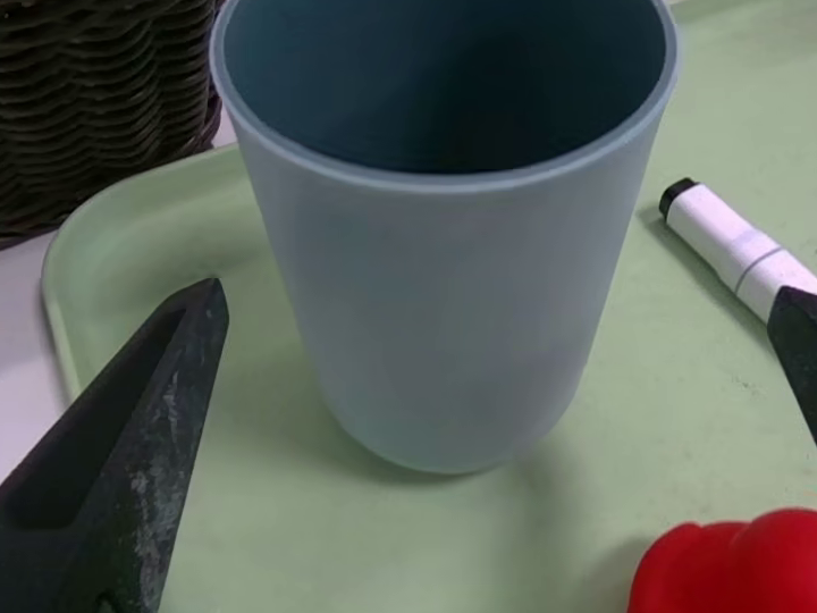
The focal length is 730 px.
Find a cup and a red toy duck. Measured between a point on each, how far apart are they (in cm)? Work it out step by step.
Cup: at (447, 47), depth ~ 14.9 cm
Red toy duck: at (755, 594), depth ~ 12.9 cm
Gap across the image ~ 11.8 cm
Depth gap = 14.9 - 12.9 = 2.0 cm
Total distance = sqrt(gap across the image**2 + depth gap**2) = sqrt(11.8**2 + 2.0**2) = 12.0 cm
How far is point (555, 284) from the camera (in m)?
0.120
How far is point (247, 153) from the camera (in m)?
0.111
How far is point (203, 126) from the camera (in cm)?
24.0
